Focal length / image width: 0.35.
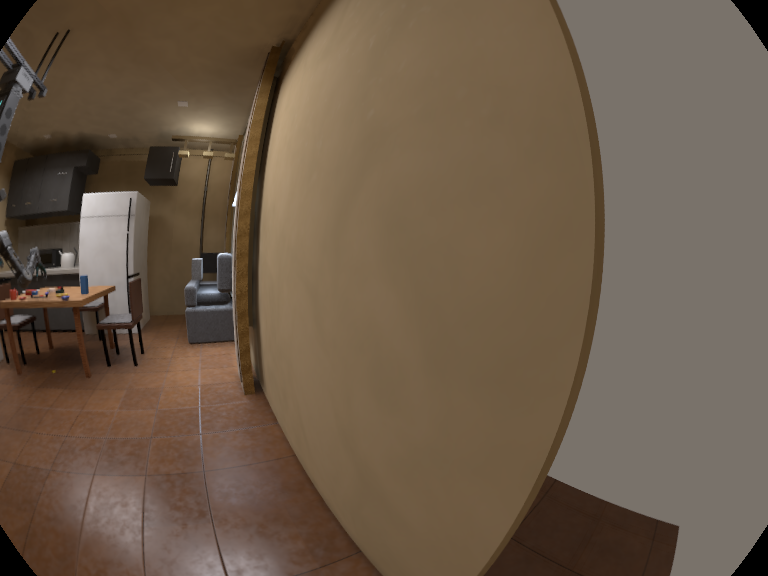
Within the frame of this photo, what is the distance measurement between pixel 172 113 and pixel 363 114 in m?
3.713

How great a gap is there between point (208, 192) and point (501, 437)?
5232 millimetres

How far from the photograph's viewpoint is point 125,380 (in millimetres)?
1549

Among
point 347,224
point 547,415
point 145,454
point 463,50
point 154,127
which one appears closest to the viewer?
point 547,415

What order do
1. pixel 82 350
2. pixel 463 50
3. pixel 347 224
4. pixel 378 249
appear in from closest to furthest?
1. pixel 463 50
2. pixel 378 249
3. pixel 347 224
4. pixel 82 350

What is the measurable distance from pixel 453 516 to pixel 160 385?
2459 millimetres

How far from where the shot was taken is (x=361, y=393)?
0.649 meters

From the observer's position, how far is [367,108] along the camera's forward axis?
60.1 cm

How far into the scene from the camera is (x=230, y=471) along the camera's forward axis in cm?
105.3

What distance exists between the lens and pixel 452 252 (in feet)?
1.340

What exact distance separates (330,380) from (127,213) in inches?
150.53

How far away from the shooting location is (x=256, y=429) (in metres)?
1.476

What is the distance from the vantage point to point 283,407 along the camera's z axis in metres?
1.409

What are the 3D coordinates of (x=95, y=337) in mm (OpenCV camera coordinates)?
(-3902, 670, 2133)

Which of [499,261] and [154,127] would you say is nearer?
[499,261]

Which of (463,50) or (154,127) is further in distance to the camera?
(154,127)

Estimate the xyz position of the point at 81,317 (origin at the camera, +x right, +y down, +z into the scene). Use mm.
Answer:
(-4284, 418, 2095)

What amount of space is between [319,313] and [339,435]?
0.404m

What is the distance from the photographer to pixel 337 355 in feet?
2.469

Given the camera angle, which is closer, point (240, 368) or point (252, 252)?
point (240, 368)

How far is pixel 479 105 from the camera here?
339 millimetres

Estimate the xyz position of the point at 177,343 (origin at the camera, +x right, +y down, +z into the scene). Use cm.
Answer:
(-255.4, 68.7, 263.9)

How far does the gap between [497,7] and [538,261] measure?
46.0 centimetres
